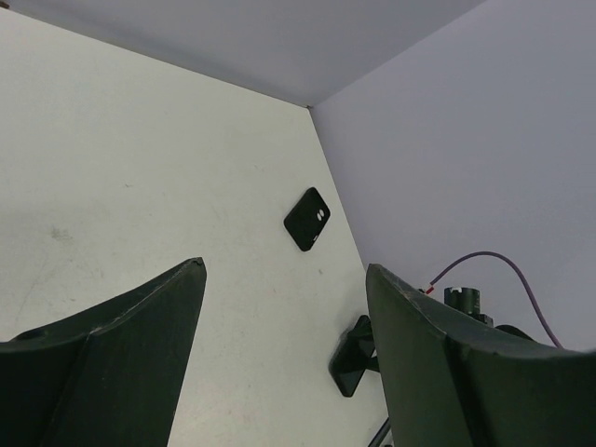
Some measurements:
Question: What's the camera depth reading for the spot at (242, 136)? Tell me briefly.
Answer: The camera depth at the spot at (242, 136) is 647 mm.

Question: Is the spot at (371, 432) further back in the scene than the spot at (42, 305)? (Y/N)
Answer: Y

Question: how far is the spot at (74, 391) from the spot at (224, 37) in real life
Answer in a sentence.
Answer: Going straight from the spot at (224, 37) to the spot at (74, 391) covers 611 mm.

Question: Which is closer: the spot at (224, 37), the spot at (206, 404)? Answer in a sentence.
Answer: Between the spot at (224, 37) and the spot at (206, 404), the one closer to the camera is the spot at (206, 404).

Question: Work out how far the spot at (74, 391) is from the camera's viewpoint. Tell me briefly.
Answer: The camera depth at the spot at (74, 391) is 66 mm.

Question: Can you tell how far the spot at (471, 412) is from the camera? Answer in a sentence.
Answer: The spot at (471, 412) lies at roughly 62 mm from the camera.

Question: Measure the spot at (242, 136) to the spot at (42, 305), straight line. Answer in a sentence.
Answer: The spot at (42, 305) lies at a distance from the spot at (242, 136) of about 416 mm.

